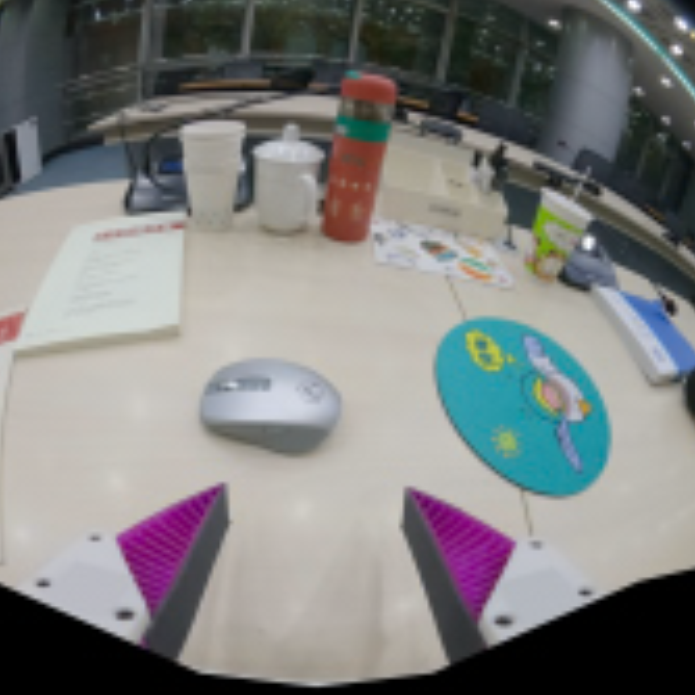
1. Between pixel (376, 634) and pixel (572, 584), which is nearer the lens?
pixel (572, 584)
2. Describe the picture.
An open gripper with purple ridged fingers faces a pale wooden table holding a silver computer mouse, a round teal mat, white cups, a red bottle, a booklet and other items, in a room with large windows.
3. Which object lies further away from the lens, the worktop @ (310, 310) or pixel (359, 459)?
worktop @ (310, 310)
4. the depth at pixel (189, 310)? Measure in cm. Leave out the unit.
32.9
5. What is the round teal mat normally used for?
It's normally used as a surface for moving a computer mouse on.
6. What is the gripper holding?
Nothing, it's empty.
